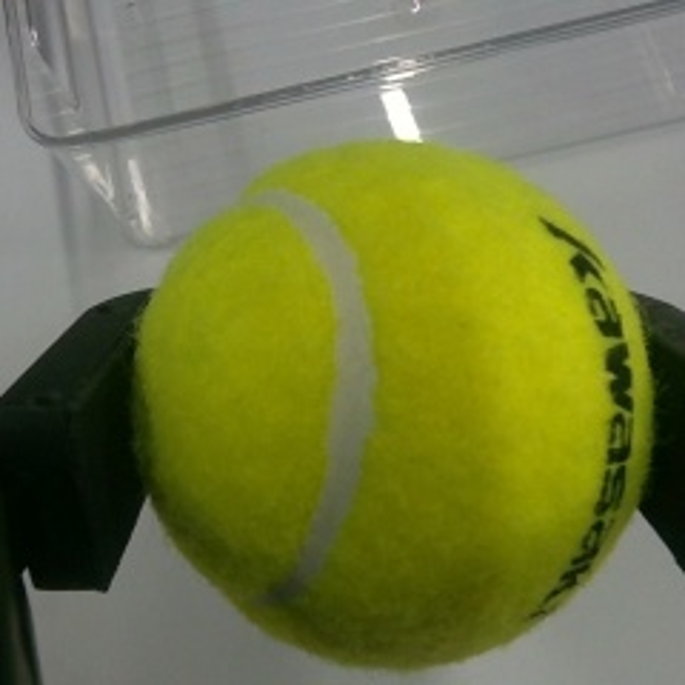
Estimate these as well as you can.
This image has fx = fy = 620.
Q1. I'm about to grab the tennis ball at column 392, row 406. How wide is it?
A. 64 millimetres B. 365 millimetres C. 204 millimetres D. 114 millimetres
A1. A

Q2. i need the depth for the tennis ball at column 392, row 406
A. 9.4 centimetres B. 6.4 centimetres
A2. B

